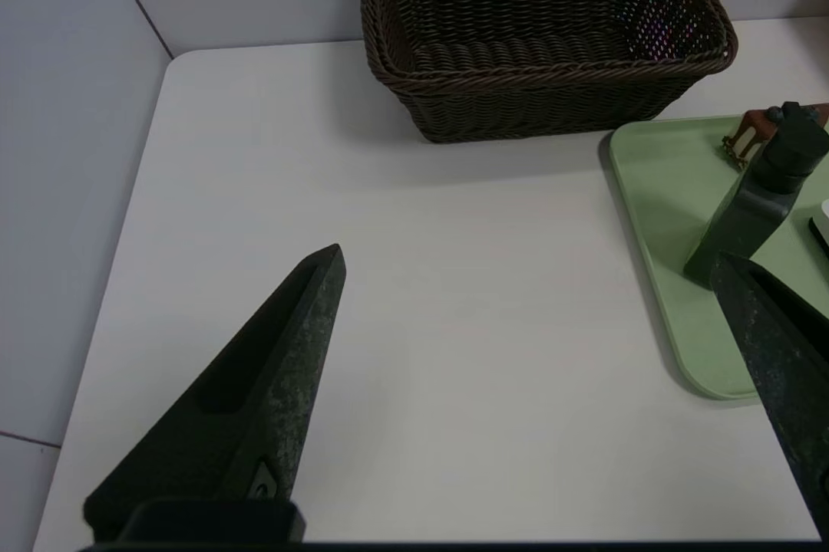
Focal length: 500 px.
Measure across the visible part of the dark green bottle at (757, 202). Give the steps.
Actual size ~ 13.8 cm
Opposite edges: (705, 286), (812, 118)
Apparent size = sqrt((812 - 705)**2 + (286 - 118)**2) = 199 px
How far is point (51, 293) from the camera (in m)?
0.338
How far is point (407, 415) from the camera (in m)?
0.341
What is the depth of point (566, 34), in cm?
53.2
